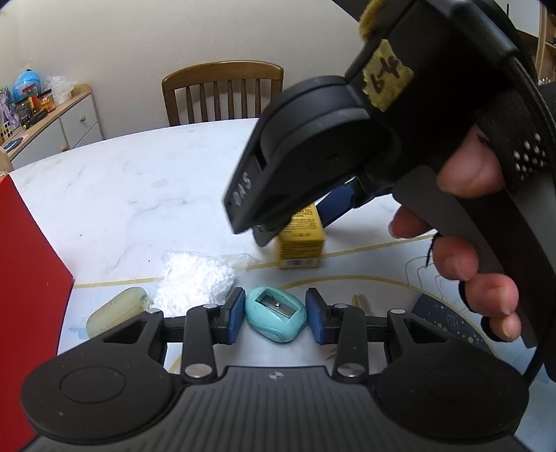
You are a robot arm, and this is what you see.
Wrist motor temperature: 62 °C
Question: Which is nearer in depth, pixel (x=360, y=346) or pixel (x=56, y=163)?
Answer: pixel (x=360, y=346)

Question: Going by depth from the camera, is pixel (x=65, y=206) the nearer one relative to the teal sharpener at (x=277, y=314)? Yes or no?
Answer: no

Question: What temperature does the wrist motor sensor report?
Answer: 62 °C

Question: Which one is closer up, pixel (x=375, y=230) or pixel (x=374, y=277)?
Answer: pixel (x=374, y=277)

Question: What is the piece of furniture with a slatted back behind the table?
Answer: It is a brown wooden chair.

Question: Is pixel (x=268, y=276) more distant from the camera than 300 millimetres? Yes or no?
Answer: no

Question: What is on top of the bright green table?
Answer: The table is white rather than green, and there are several small items on it, including a crumpled whitish one.

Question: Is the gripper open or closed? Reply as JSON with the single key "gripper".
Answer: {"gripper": "closed"}

